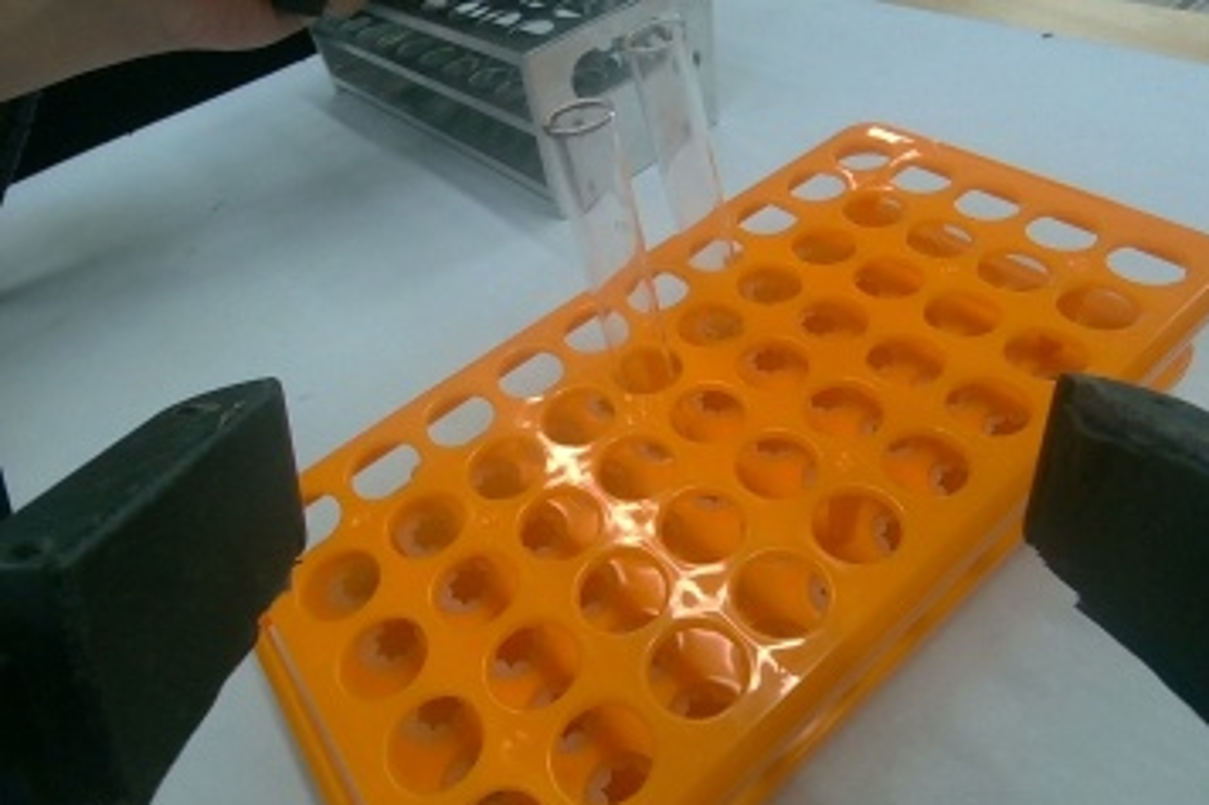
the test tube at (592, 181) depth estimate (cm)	15
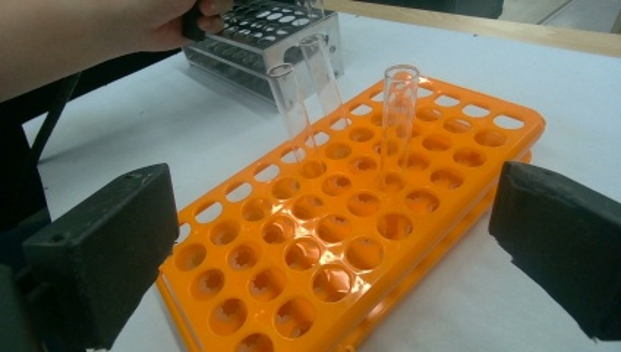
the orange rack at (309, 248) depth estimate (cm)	17
